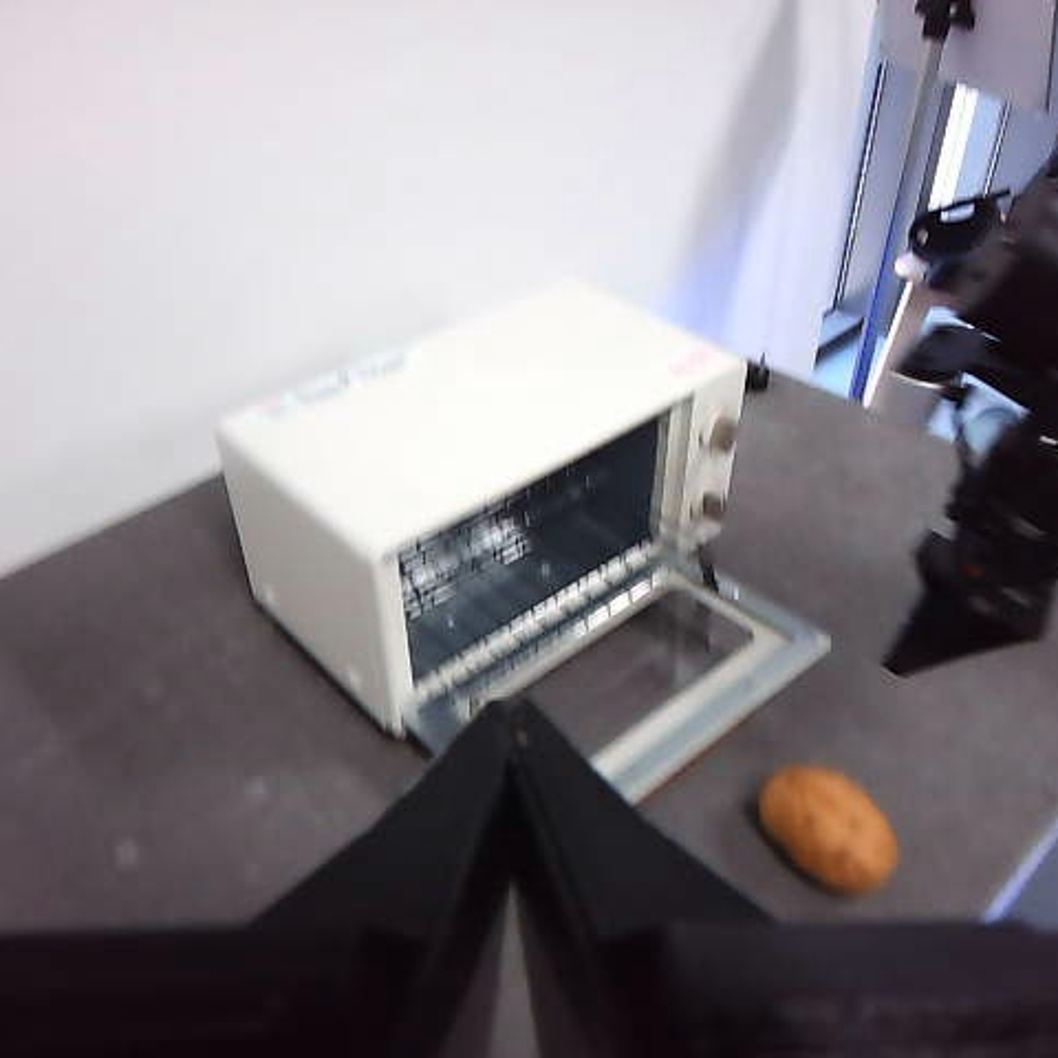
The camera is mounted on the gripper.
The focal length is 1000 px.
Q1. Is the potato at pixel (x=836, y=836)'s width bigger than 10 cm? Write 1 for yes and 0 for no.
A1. 0

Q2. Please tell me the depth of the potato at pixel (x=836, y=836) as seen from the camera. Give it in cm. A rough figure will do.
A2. I'd estimate 62 cm.

